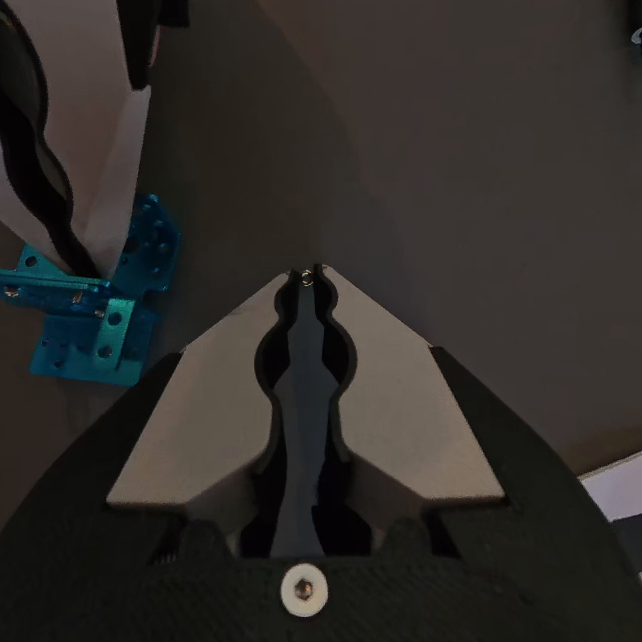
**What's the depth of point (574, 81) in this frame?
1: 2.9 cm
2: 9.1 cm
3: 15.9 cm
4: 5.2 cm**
3

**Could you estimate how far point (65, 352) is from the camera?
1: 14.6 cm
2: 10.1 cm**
1

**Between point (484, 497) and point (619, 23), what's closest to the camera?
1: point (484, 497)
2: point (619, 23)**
1

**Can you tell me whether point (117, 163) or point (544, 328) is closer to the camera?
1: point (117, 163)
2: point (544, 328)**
1

